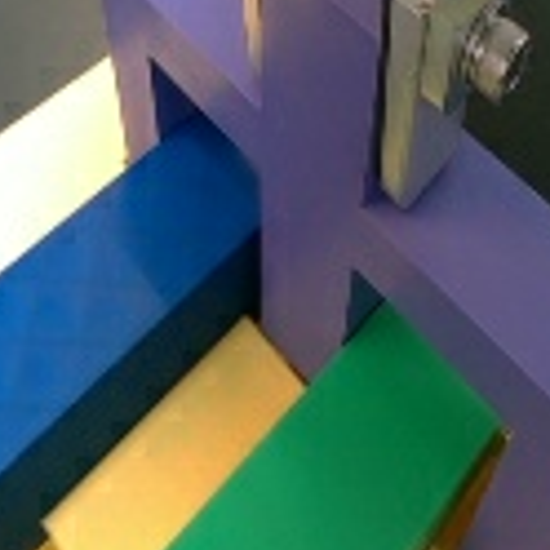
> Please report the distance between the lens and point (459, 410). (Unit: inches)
6.6
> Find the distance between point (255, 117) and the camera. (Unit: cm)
15.5
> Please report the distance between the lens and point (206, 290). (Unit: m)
0.186
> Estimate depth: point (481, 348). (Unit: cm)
13.0
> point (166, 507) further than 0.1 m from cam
yes
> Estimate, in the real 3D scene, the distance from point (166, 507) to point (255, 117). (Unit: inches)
3.2
